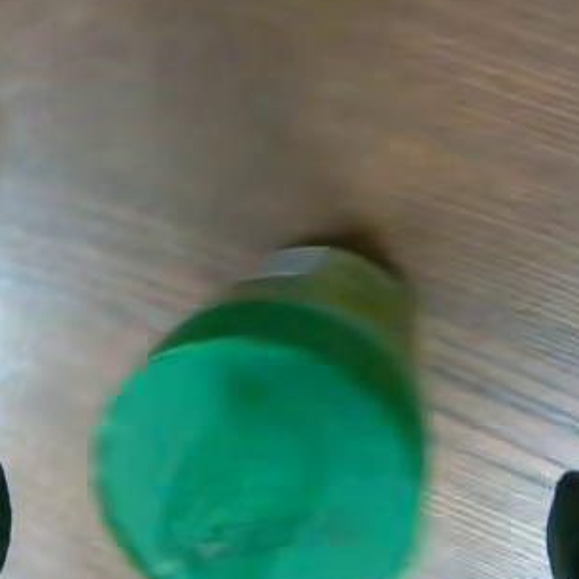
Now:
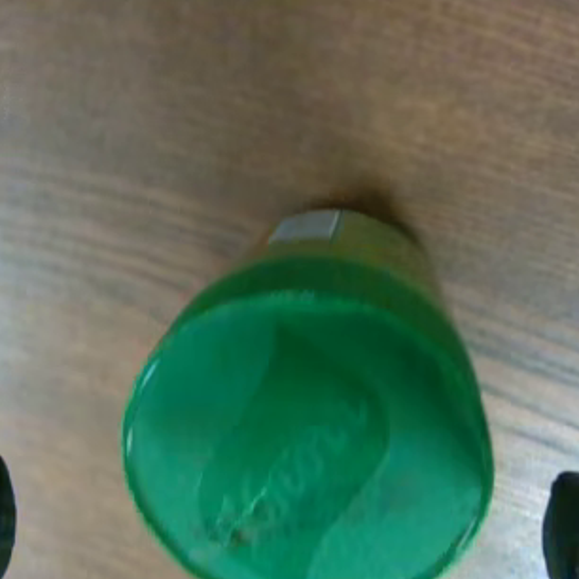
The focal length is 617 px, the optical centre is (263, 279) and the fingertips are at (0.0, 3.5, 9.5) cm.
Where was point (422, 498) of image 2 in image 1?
[363, 532]
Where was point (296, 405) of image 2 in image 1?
[247, 440]
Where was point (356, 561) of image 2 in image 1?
out of view
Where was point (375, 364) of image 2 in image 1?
[318, 406]
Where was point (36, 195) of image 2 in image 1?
[48, 221]
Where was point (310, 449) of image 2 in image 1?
[260, 481]
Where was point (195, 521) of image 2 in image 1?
[158, 539]
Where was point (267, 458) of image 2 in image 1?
[222, 487]
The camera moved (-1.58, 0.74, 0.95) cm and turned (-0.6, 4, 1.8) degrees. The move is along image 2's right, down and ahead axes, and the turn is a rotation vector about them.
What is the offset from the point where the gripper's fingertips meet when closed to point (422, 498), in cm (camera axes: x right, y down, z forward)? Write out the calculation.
Match in image 1: (363, 532)
Lens distortion: small
Corrected for the turn = (363, 532) rotated by (0.6, -4, -1.8) degrees = (327, 520)
Shift in x = 327 - 422 = -95 px
Pixels from centre = 327 - 263 = 64 px
Depth = (focal length * move right - pixels from centre * move ahead) / shift = (617 * (-1.58) - 64 * 0.95) / (-95) = (-974.86 - 60.8) / (-95) = -1035.66 / (-95) = 10.9 cm
Right of the camera = (x - centre x) * depth / focal length = (422 - 263) * 10.9 / 617 = 2.8 cm
Down from the camera = (y - centre y) * depth / focal length = (498 - 279) * 10.9 / 617 = 3.9 cm
From the fingertips = (right, down, depth) - fingertips = (2.8, 3.9, 10.9) - (0.0, 3.5, 9.5) = (2.8, 0.4, 1.4) cm
Is that point where the fingertips would close? maybe
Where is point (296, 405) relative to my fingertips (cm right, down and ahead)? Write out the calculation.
Match in image 1: (247, 440)
Lens distortion: small
Corrected for the turn = (247, 440) rotated by (0.6, -4, -1.8) degrees = (209, 435)
Shift in x = 209 - 296 = -87 px
Pixels from centre = 209 - 263 = -54 px
Depth = (focal length * move right - pixels from centre * move ahead) / shift = (617 * (-1.58) - (-54) * 0.95) / (-87) = (-974.86 - (-51.3)) / (-87) = -923.56 / (-87) = 10.6 cm
Right of the camera = (x - centre x) * depth / focal length = (296 - 263) * 10.6 / 617 = 0.6 cm
Down from the camera = (y - centre y) * depth / focal length = (405 - 279) * 10.6 / 617 = 2.2 cm
From the fingertips = (right, down, depth) - fingertips = (0.6, 2.2, 10.6) - (0.0, 3.5, 9.5) = (0.6, -1.3, 1.1) cm
Is that point where the fingertips would close? no
